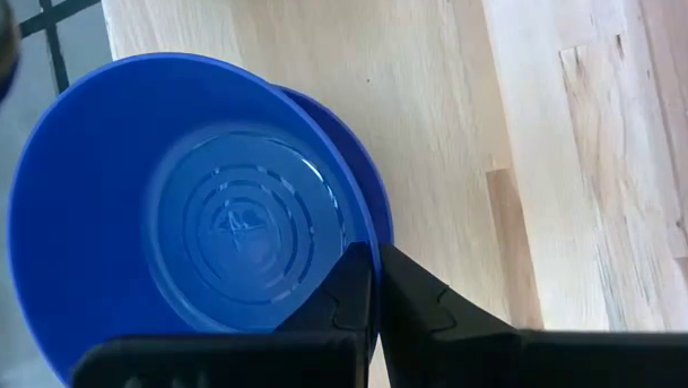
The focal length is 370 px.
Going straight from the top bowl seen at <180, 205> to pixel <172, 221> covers 8 mm.
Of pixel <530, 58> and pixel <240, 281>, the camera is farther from pixel <530, 58>.
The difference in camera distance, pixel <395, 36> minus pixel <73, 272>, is 175 mm.
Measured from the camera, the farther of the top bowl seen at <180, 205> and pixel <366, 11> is pixel <366, 11>.
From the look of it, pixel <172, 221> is 154 mm from the camera.
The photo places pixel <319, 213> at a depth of 145 mm.
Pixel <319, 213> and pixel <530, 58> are 231 mm apart.
